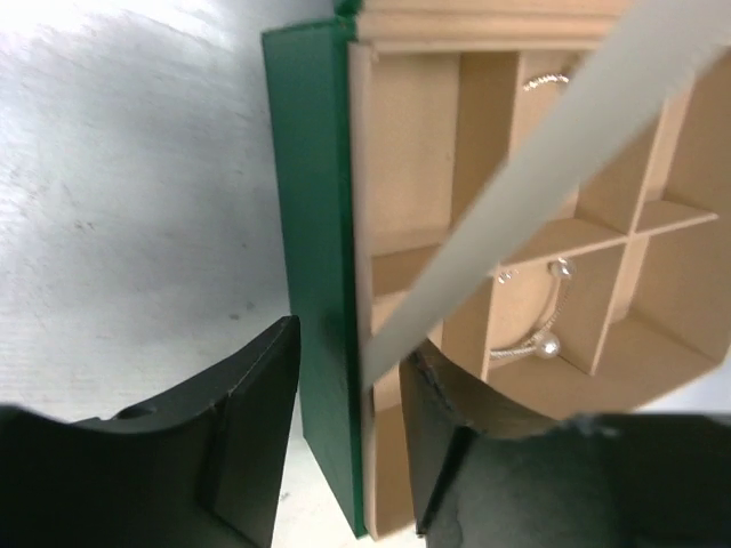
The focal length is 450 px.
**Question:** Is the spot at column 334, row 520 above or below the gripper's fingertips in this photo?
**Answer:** Below

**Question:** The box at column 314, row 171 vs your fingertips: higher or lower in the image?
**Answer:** Higher

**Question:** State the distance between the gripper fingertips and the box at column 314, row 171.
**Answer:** Roughly 5.5 centimeters

